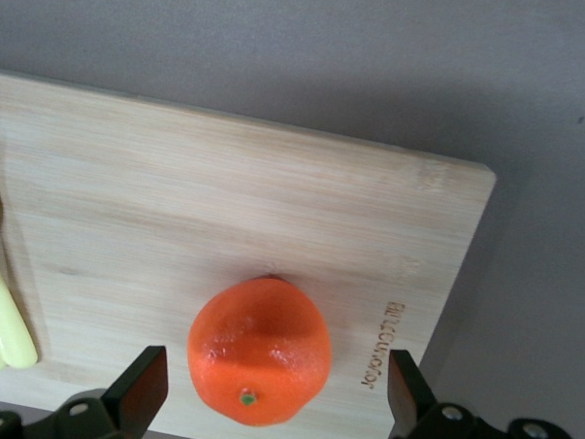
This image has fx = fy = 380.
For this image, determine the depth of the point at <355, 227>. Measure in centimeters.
19.9 centimeters, roughly.

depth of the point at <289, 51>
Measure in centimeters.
18.0 centimeters.

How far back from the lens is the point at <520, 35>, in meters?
0.169 meters or so.

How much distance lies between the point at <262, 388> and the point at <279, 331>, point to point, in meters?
Close to 0.029 meters.

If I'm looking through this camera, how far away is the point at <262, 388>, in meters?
That's 0.178 meters.

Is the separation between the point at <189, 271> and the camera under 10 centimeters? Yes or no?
No

